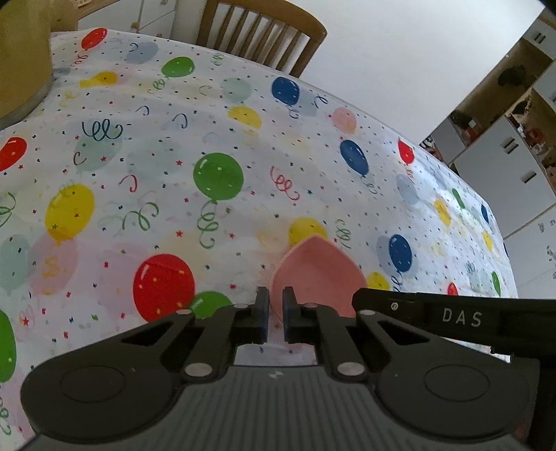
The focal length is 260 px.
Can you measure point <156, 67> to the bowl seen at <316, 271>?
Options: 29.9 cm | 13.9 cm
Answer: 29.9 cm
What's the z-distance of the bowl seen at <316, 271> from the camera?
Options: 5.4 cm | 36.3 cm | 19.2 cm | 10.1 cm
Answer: 19.2 cm
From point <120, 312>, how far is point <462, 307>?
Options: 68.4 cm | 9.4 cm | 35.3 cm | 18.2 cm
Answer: 18.2 cm
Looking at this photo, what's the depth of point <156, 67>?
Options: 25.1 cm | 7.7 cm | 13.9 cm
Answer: 25.1 cm
